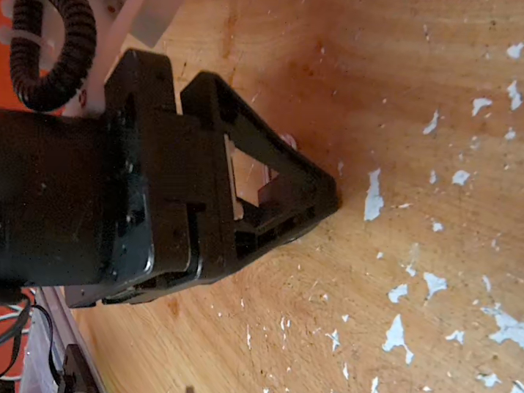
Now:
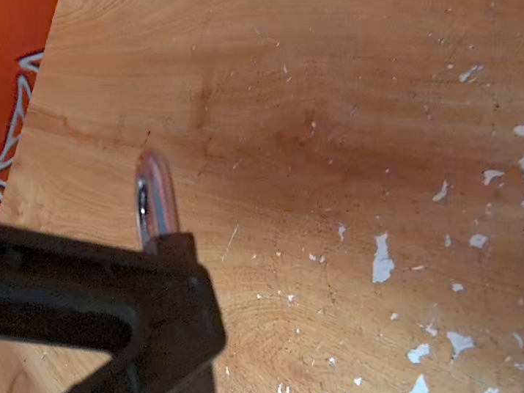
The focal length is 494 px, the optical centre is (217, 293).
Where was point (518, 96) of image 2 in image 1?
[515, 10]
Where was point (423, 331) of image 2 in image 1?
[403, 271]
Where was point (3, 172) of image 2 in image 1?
hidden
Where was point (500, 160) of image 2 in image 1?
[490, 87]
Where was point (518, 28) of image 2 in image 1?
out of view
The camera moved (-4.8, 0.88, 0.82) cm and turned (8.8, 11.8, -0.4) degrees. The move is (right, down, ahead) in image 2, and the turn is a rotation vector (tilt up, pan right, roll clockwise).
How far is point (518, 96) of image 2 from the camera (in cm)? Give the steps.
Match in image 1: (515, 10)
Lens distortion: small, but non-square pixels can throw off triangulation
Depth by eye ≈ 17.9 cm
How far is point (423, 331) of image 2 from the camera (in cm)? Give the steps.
Match in image 1: (403, 271)
Lens distortion: small
Corrected for the turn = (403, 271) rotated by (-8.8, -11.8, 0.4) degrees = (294, 347)
Parallax in x = 294 − 423 = -129 px
Pixels from centre = 294 − 217 = 77 px
Depth = (focal length × move right − pixels from centre × move ahead) ÷ parallax = (494 × (-4.8) − 77 × 0.82) ÷ (-129) = (-2371.2 − 63.14) ÷ (-129) = -2434.34 ÷ (-129) = 18.9 cm
